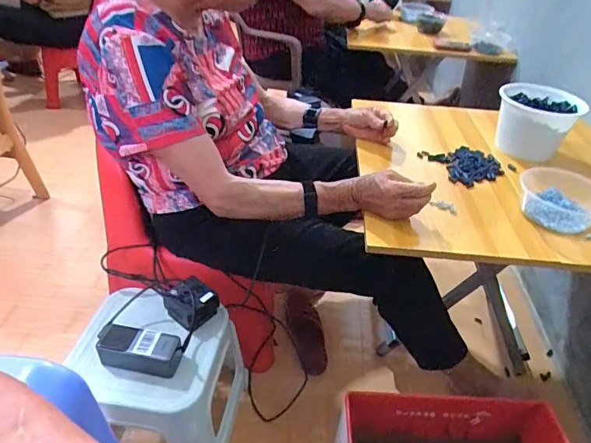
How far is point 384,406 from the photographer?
32.91 inches

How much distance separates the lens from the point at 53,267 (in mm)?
1441

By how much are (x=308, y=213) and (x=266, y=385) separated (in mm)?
490

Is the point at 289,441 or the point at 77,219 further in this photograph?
the point at 77,219

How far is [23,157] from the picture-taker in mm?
1690

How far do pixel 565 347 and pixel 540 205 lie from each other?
0.59m

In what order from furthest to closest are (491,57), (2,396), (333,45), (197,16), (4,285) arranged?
1. (333,45)
2. (491,57)
3. (4,285)
4. (197,16)
5. (2,396)

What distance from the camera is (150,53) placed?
764 millimetres

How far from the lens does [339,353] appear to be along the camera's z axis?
116.8 cm

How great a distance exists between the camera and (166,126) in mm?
770

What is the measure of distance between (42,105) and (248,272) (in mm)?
2156

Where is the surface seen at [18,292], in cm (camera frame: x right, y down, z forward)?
(-83.4, 21.3, 135.0)

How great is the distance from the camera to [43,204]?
67.46 inches

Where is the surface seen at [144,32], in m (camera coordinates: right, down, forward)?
(-0.257, -0.322, 0.764)

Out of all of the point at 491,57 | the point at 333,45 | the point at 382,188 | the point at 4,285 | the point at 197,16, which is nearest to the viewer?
the point at 382,188

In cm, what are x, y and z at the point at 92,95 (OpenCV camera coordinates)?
(-35.6, -22.0, 78.8)

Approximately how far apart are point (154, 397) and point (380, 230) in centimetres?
46.6

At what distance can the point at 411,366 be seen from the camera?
44.02 inches

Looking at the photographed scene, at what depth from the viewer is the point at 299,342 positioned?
1.15m

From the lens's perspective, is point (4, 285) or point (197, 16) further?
point (4, 285)

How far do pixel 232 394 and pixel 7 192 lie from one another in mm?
1330

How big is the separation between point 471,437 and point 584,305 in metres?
0.50

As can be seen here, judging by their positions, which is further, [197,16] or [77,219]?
[77,219]
